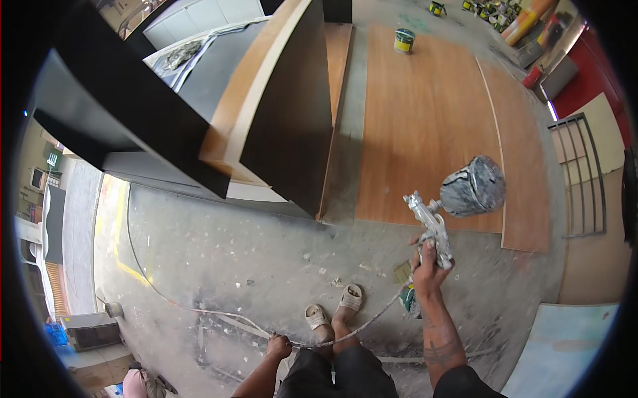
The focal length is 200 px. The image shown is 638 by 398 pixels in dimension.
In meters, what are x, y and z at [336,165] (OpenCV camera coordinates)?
(0.057, -0.188, 1.220)

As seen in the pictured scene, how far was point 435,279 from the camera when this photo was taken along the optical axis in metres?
0.30

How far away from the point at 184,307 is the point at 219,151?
1.48 meters

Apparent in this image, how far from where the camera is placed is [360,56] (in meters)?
1.36

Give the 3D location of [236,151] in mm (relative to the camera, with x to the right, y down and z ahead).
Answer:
(-121, -60, 248)

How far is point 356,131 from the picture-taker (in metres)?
1.26

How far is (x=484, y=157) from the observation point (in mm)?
215

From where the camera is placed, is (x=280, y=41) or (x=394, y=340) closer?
(x=280, y=41)

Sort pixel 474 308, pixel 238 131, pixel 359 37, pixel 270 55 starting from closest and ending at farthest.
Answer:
pixel 238 131 → pixel 270 55 → pixel 474 308 → pixel 359 37

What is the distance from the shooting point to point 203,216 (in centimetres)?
118.6

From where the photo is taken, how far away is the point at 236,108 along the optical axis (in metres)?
0.26

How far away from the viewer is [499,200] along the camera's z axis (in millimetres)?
199

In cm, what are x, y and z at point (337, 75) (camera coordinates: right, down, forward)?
(7.5, -87.3, 129.0)

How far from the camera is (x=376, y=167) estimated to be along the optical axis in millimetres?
1175

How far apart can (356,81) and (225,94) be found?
1290 mm

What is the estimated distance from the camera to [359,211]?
3.781 ft

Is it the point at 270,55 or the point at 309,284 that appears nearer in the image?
the point at 270,55

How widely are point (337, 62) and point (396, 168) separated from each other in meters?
0.92

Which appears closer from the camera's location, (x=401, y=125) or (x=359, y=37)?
(x=401, y=125)

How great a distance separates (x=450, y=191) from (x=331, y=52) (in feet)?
5.10

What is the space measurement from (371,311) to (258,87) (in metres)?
1.16

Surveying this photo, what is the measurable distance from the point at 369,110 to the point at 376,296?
1.17 meters

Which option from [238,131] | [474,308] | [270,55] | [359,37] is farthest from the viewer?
[359,37]
